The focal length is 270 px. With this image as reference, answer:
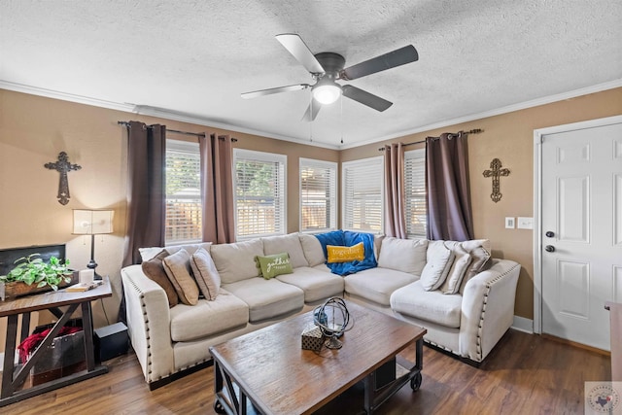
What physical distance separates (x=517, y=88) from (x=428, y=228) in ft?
5.97

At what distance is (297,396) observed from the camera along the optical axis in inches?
52.8

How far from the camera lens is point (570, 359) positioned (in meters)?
2.43

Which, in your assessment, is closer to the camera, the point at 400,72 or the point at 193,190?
the point at 400,72

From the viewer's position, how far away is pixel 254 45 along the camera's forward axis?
1.84m

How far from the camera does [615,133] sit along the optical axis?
96.7 inches

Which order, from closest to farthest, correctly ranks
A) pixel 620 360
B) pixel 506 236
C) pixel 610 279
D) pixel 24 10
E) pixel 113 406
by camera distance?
pixel 620 360, pixel 24 10, pixel 113 406, pixel 610 279, pixel 506 236

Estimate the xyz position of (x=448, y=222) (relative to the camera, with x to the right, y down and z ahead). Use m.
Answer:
(1.74, 0.18, 3.46)

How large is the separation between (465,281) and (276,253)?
219 cm

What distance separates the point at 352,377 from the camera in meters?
1.49

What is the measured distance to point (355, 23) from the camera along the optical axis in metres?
1.63

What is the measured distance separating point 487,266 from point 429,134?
6.21ft

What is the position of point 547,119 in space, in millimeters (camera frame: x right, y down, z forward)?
(2434, -910, 2812)

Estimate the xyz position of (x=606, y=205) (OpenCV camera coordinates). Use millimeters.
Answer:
(2706, -18, 2500)

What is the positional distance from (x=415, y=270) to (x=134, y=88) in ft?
11.9

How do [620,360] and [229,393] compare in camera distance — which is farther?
[229,393]

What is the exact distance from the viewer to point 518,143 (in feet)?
9.81

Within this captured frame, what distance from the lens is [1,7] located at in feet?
4.83

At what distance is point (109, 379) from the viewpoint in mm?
2174

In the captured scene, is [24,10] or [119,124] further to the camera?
[119,124]

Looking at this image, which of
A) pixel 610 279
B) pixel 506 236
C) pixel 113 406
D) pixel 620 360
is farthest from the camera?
pixel 506 236

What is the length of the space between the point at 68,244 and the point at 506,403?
3935mm

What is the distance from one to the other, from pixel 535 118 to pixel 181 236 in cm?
420
